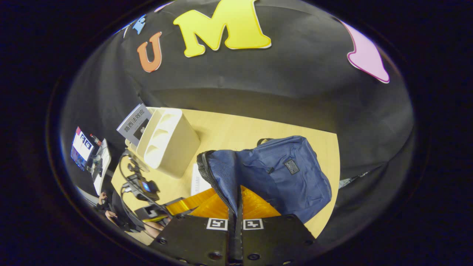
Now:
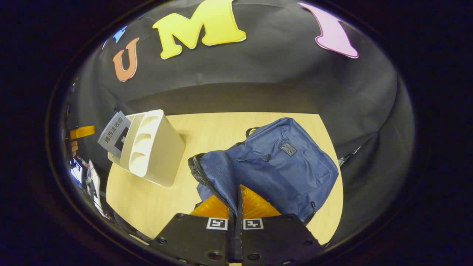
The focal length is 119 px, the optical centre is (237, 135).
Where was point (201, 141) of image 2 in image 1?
[216, 140]
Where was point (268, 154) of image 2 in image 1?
[271, 167]
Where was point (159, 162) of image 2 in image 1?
[172, 157]
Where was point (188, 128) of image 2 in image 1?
[205, 126]
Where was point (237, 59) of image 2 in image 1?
[260, 67]
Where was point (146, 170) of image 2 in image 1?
[160, 163]
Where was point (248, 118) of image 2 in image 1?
[264, 126]
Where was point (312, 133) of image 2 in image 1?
[323, 153]
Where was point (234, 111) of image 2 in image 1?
[252, 117]
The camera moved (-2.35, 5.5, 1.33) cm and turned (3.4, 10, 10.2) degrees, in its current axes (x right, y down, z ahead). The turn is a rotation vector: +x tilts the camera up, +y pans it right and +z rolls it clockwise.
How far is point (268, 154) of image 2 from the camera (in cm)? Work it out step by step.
Match in image 1: (271, 167)
Lens distortion: too large to triangulate
Depth by eye ≈ 31.0 cm
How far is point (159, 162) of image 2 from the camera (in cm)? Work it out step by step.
Match in image 1: (172, 157)
Lens distortion: too large to triangulate
Depth by eye ≈ 28.7 cm
